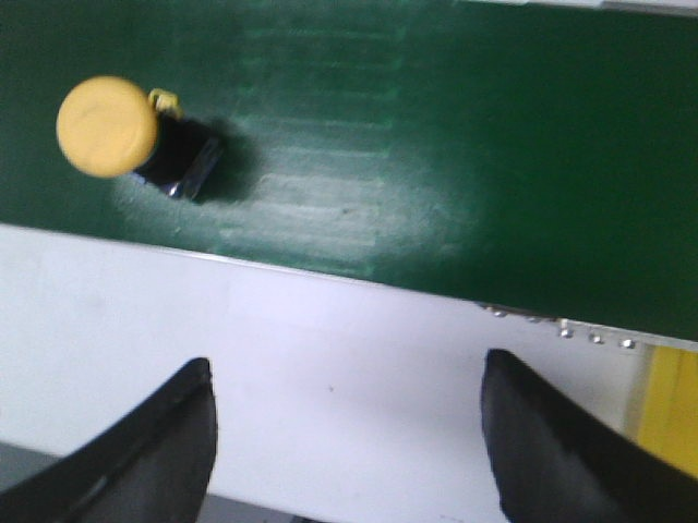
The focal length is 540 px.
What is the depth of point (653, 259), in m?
0.245
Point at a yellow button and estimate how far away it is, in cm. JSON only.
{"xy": [107, 122], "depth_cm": 20.1}
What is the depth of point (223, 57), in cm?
26.8
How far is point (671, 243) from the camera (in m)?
0.245
